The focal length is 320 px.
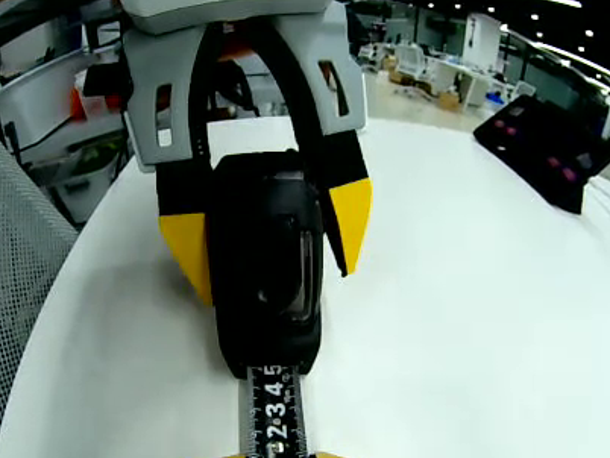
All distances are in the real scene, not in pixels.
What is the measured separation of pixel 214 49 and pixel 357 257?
118 mm

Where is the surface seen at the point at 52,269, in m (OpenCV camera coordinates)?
(-0.219, 0.023, 0.216)

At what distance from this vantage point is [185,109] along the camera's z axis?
121 millimetres

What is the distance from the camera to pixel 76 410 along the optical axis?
0.112 meters

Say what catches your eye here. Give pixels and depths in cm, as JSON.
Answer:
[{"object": "blade", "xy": [275, 411], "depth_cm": 11.5}]

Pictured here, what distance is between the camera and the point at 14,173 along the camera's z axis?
7.74 inches

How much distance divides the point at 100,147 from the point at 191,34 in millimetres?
1542

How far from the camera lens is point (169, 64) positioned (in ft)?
0.370

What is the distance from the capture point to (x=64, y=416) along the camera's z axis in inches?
4.25

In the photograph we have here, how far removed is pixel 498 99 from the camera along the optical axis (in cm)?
345.5

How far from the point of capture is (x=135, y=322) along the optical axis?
0.162 meters

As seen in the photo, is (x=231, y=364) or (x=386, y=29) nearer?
(x=231, y=364)

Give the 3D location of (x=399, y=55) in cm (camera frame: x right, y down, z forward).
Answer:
(122.5, -228.7, 359.4)

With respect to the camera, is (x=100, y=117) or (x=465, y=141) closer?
(x=465, y=141)

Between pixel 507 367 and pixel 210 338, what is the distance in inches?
6.71

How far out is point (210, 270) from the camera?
0.438 ft

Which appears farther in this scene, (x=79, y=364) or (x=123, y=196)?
(x=123, y=196)

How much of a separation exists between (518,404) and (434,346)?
0.061 m
